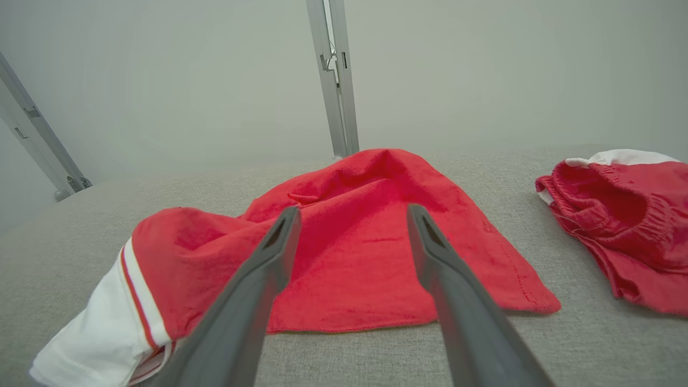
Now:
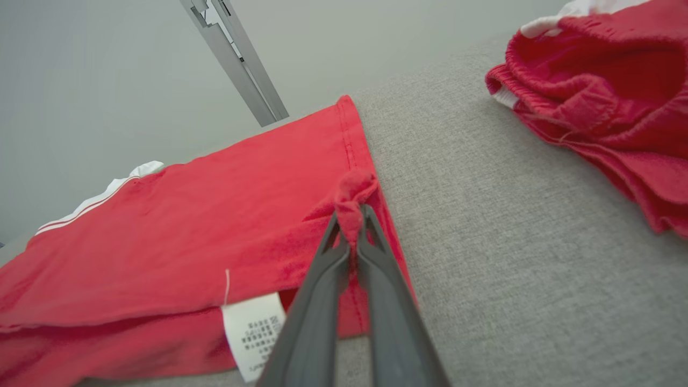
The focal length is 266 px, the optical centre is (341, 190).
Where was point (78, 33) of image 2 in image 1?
[228, 45]
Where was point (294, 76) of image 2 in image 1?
[375, 123]
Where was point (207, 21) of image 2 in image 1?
[328, 67]
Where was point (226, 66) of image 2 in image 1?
[326, 101]
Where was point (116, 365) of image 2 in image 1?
hidden
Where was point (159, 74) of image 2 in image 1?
[273, 92]
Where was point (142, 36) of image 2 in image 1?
[273, 62]
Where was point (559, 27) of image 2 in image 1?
[588, 166]
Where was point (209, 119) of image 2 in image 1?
[295, 135]
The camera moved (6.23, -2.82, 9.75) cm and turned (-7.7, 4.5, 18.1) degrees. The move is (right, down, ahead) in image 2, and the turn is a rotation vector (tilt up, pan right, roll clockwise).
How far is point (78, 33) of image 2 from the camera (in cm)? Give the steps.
Same point in image 1: (228, 45)
Lens distortion: too large to triangulate
Depth by eye ≈ 47.4 cm
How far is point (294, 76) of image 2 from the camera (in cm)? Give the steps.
Same point in image 1: (375, 123)
Lens distortion: small
Without the rotation = (375, 123) rotated by (7.7, -4.5, -18.1) degrees = (326, 80)
Parallax in x = 326 − 294 = 32 px
Pixels from centre = 326 − 341 = -15 px
Depth = (focal length × move right − pixels from centre × move ahead) / parallax = (266 × 6.23 − (-15) × 9.75) / 32 = (1657.18 − (-146.25)) / 32 = 1803.43 / 32 = 56.4 cm
